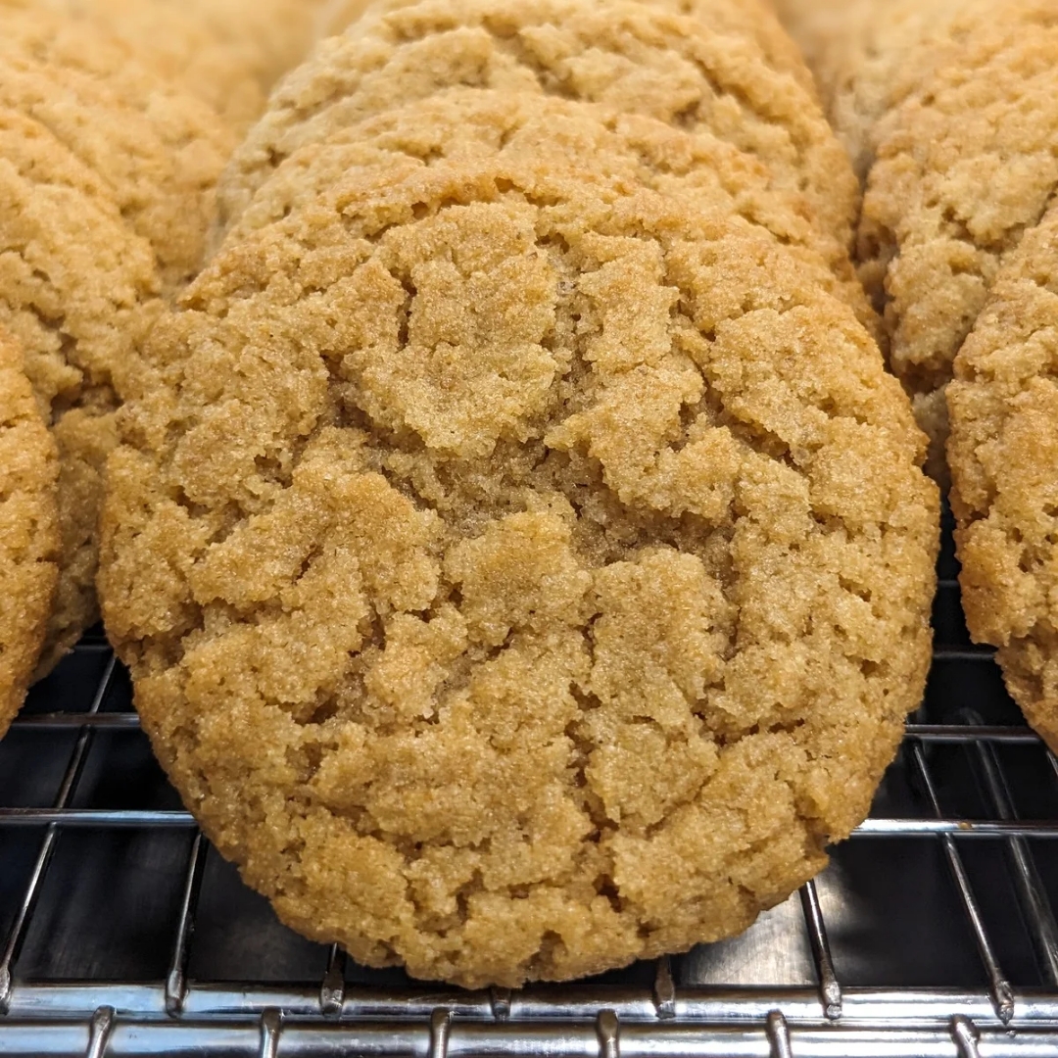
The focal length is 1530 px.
How wide do my fingers need to spread to hold the round cookie located at (x=518, y=555) in centimetres?
8.0 centimetres.
Please report the distance between the lens and the round cookie located at (x=518, y=555). Answer in centimetres.
13.7 centimetres.
